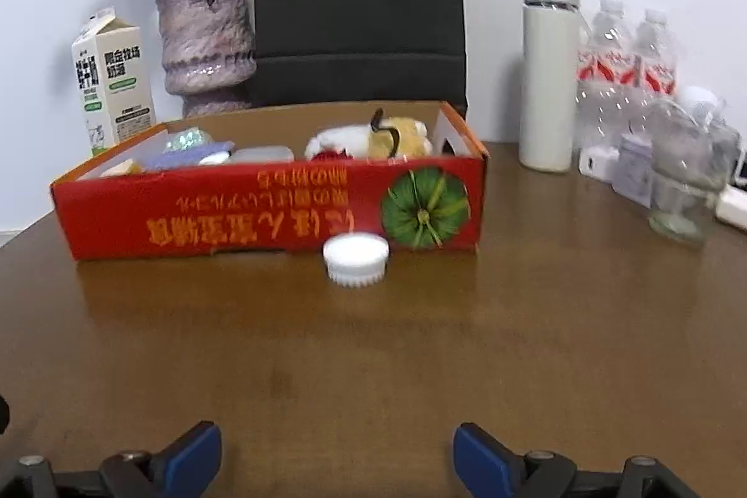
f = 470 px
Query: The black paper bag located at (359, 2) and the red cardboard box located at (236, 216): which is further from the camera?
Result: The black paper bag.
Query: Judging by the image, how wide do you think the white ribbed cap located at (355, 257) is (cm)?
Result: 3.9cm.
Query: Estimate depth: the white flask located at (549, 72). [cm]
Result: 40.9cm.
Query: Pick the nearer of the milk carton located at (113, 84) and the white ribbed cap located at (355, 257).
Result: The white ribbed cap.
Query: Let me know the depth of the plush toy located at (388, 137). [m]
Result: 0.398m.
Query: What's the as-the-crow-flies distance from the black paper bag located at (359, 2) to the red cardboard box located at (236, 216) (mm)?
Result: 331mm.
